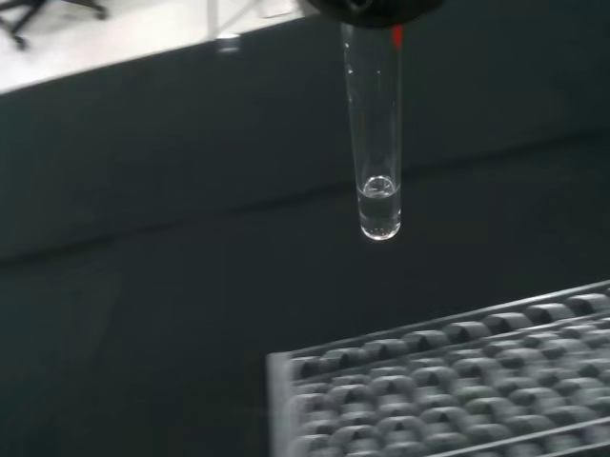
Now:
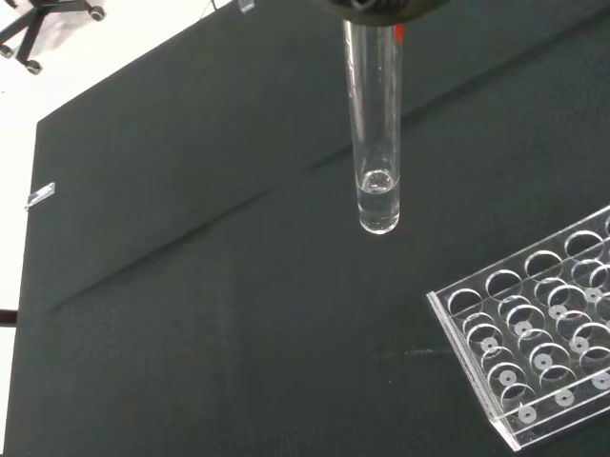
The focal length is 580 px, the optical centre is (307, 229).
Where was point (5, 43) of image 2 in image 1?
[1, 14]
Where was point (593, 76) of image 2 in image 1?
[494, 202]
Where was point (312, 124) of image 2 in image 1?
[245, 171]
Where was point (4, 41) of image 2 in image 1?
[2, 12]
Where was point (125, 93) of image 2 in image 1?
[85, 92]
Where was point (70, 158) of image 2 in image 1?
[9, 136]
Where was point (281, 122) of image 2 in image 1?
[218, 161]
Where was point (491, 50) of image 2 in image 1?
[418, 154]
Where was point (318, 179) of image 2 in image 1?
[233, 223]
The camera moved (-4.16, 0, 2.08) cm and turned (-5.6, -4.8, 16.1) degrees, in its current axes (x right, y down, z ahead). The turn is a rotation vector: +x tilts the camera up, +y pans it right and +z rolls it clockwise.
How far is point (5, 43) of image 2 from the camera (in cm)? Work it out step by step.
Same point in image 1: (1, 14)
Lens distortion: small
Corrected for the turn = (1, 14) rotated by (5.6, 4.8, -16.1) degrees = (-3, 46)
Disparity in x = -3 - 5 = -8 px, too small to triangulate
Estimated depth ≈ 274.4 cm
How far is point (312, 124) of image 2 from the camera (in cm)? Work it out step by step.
Same point in image 1: (245, 171)
Lens distortion: small
Corrected for the turn = (245, 171) rotated by (5.6, 4.8, -16.1) degrees = (271, 127)
Disparity in x = 271 - 312 = -41 px
Pixels from centre = 271 - 307 = -36 px
Depth = (focal length · move right - pixels from centre · move ahead) / disparity = (580 · (-4.16) - (-36) · 2.08) / (-41) = (-2412.8 - (-74.88)) / (-41) = -2337.92 / (-41) = 57.0 cm
